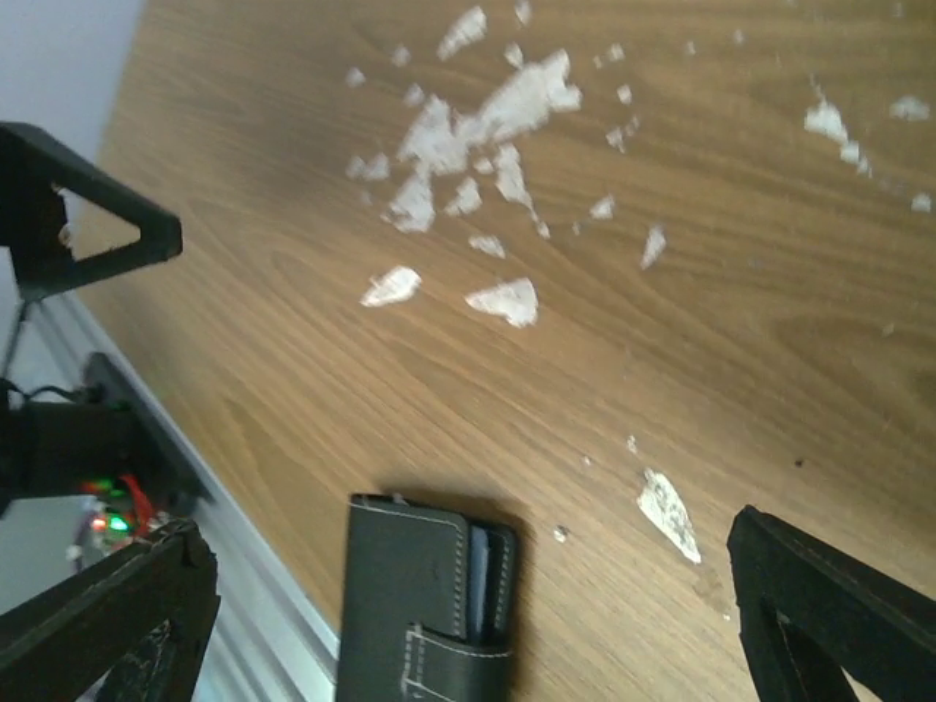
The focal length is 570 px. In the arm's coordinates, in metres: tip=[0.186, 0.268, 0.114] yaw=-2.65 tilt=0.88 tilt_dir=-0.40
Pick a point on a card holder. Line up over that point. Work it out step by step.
Card holder: pixel (430, 574)
Going straight down, the gripper lands at: (677, 508)
Offset right in the image ≈ -0.083 m
Offset up in the image ≈ -0.025 m
Image right, in the arm's axes = (cos(yaw), sin(yaw)) = (cos(-2.65), sin(-2.65)) = (-0.882, -0.472)
Image up, in the arm's axes = (-sin(yaw), cos(yaw)) = (0.472, -0.882)
Move = offset right × image right + offset up × image up = -0.083 × (-0.882, -0.472) + (-0.025) × (0.472, -0.882) = (0.061, 0.061) m
Target = tip + move = (0.186, 0.268) + (0.061, 0.061) = (0.247, 0.329) m
Length of the move = √(0.061² + 0.061²) = 0.086 m
Lined up to begin with (within 0.02 m)? 0.086 ≥ 0.02, so no
